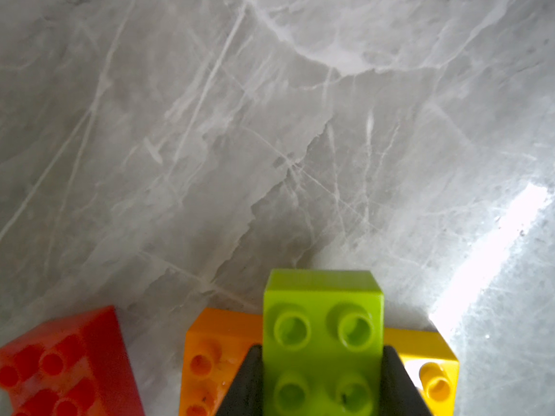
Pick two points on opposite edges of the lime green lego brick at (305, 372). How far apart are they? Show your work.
Actual span ≈ 3.0 cm
Edge pixels: (264, 372), (379, 373)
Apparent span = √((379 − 264)² + (373 − 372)²) = 115 px
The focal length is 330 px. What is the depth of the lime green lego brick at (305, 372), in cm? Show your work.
Distance from the camera = focal length × actual span / apparent span = 330 × 3.0 / 115 = 8.6 cm
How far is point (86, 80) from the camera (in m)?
0.13
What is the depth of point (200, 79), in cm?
12.6
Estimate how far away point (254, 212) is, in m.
0.13
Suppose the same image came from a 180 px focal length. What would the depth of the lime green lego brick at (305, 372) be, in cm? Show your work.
Distance from the camera = focal length × actual span / apparent span = 180 × 3.0 / 115 = 4.7 cm
